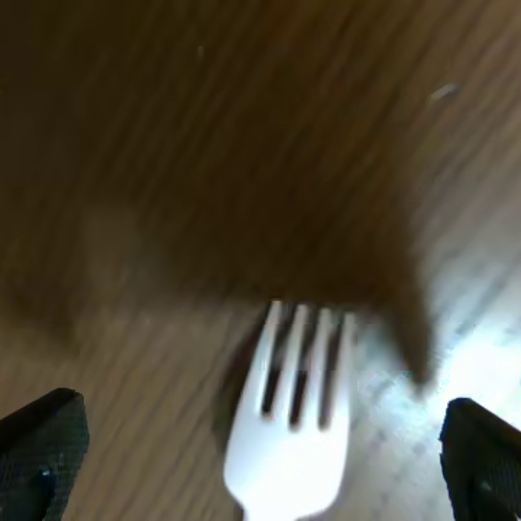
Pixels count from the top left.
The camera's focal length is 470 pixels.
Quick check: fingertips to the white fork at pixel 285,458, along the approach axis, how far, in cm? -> 0.6 cm
